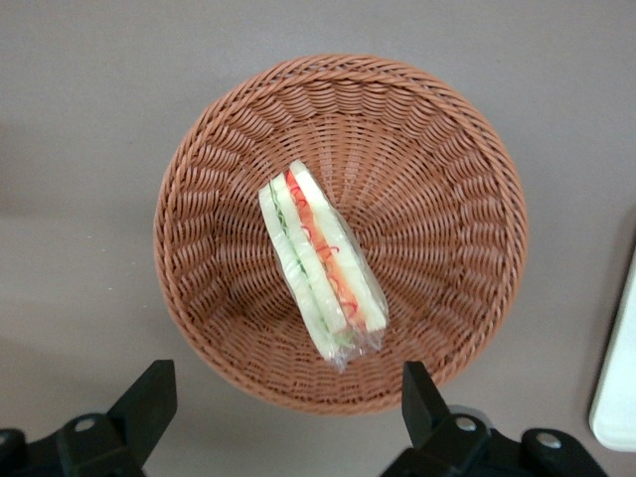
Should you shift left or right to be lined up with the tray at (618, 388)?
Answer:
right
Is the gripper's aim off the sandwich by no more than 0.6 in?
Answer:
no
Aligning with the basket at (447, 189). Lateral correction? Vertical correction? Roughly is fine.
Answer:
right by 5 in, up by 3 in
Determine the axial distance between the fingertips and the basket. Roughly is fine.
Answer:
7 in
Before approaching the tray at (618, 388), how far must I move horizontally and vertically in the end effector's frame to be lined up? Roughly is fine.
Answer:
right by 12 in, down by 5 in
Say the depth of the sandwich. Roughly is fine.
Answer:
10 in
